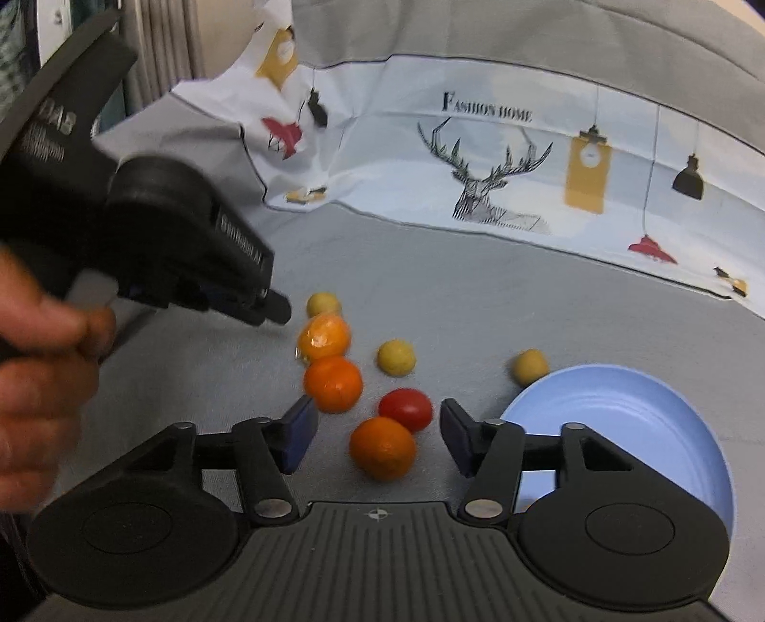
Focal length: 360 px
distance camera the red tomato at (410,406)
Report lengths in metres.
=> 0.208 m
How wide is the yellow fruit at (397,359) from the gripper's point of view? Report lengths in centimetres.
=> 2.7 cm
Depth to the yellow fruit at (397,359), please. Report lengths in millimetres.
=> 242 mm
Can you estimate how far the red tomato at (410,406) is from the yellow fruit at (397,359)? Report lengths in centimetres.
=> 4.3 cm
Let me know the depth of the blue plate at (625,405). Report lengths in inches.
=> 8.2 in
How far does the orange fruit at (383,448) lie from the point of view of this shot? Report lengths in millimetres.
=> 183 mm
